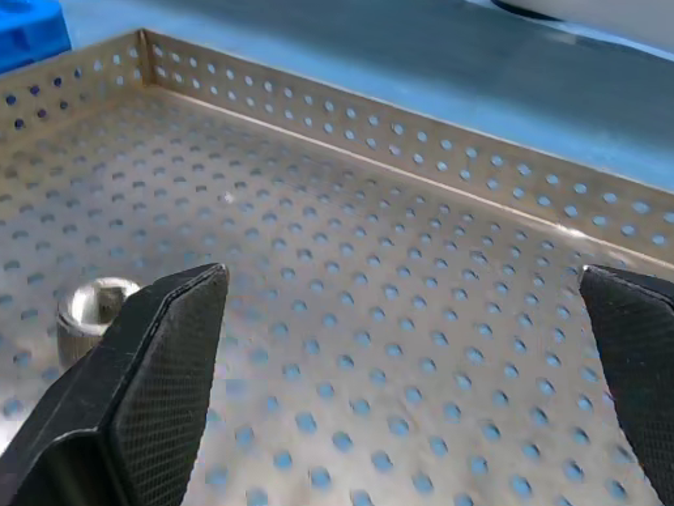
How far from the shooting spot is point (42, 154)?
0.927 ft

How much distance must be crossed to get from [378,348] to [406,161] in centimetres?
12.8

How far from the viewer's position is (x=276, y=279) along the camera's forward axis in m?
0.228

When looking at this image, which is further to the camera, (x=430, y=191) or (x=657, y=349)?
(x=430, y=191)

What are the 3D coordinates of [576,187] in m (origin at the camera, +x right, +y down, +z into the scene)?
(0.122, -0.033, 0.259)

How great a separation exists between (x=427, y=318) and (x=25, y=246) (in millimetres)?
178

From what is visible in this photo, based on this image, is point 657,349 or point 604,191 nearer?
point 657,349

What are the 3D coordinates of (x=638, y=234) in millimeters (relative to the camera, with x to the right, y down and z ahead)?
(151, -9, 253)

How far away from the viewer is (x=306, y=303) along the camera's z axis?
0.218 meters

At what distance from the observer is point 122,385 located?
0.062 metres

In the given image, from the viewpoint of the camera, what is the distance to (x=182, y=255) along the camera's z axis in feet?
0.768

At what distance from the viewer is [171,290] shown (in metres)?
0.084

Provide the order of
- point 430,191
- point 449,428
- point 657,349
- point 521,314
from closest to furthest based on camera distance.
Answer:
point 657,349
point 449,428
point 521,314
point 430,191

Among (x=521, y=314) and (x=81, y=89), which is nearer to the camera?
(x=521, y=314)

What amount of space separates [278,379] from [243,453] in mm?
29

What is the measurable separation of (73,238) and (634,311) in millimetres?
226

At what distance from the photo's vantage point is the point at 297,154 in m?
0.301

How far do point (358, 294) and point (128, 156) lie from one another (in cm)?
16.0

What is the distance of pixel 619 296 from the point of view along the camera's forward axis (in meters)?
0.087

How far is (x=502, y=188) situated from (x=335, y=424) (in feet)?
0.528

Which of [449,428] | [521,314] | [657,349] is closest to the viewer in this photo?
[657,349]

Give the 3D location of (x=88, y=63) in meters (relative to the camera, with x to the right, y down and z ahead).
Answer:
(-0.152, -0.116, 0.311)

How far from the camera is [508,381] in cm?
19.7
